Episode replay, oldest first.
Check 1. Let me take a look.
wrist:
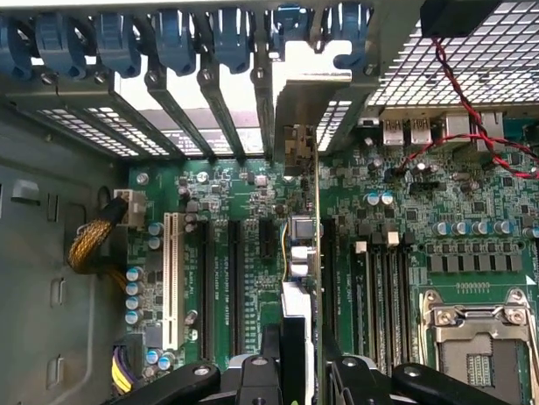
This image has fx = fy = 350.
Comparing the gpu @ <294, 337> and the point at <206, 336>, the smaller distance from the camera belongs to the gpu @ <294, 337>.
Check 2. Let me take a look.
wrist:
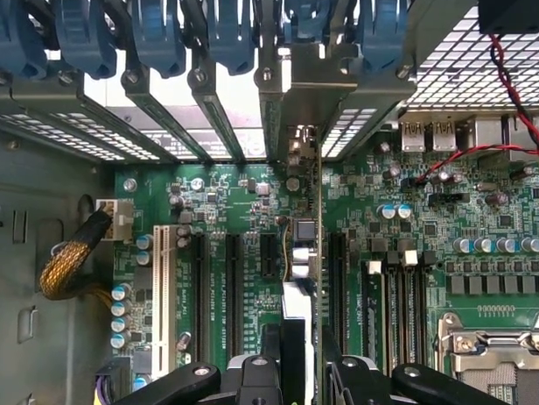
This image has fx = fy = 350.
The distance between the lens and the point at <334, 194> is 0.211 meters.
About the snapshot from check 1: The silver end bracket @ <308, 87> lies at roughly 0.123 meters from the camera.
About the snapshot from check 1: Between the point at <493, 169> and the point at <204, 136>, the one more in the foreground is the point at <204, 136>.
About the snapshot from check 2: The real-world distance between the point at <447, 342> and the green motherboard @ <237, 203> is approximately 0.150 meters.
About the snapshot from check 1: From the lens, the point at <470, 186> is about 0.223 meters away.
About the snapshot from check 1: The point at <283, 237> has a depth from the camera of 0.226 meters.
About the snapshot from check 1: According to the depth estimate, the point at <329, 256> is 0.229 meters from the camera.
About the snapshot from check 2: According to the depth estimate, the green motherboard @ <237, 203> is 0.212 meters from the camera.
